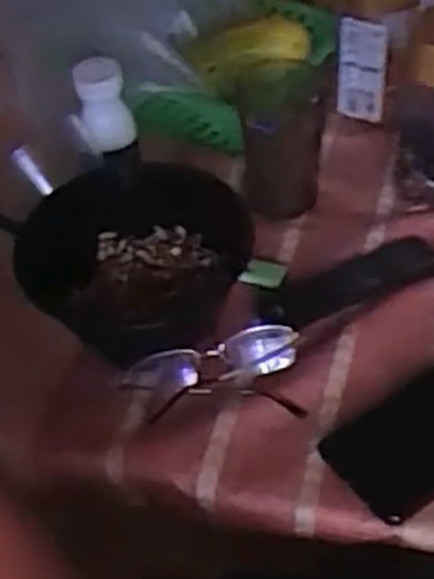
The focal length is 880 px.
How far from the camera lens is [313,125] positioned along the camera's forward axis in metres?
0.73

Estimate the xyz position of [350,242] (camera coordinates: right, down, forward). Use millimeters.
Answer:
(108, -38, 713)

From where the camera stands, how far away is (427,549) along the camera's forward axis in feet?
1.77

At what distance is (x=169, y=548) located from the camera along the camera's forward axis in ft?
2.00

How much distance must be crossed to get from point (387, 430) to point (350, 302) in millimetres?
112

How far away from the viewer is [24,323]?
0.70 m

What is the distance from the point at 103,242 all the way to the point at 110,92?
0.12 meters

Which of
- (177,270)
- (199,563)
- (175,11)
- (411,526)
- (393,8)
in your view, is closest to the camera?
(411,526)

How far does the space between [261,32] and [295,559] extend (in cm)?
42.9

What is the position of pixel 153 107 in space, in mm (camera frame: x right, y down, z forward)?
(-57, -163, 796)

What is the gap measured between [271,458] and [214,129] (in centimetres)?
33.9

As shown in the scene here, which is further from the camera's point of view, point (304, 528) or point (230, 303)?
point (230, 303)

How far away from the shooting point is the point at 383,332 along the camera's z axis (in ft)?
2.11

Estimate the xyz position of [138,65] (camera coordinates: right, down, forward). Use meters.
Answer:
(-0.069, -0.196, 0.780)

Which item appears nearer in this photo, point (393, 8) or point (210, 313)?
point (210, 313)

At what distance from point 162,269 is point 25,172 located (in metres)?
0.13

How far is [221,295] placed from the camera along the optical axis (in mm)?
649

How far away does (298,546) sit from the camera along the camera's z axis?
1.937 ft

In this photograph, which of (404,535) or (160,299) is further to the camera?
(160,299)

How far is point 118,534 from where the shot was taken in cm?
61.7

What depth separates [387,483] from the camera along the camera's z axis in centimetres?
55.9

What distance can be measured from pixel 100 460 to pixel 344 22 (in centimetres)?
41.6

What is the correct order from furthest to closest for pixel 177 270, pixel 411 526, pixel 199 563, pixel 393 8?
pixel 393 8, pixel 177 270, pixel 199 563, pixel 411 526
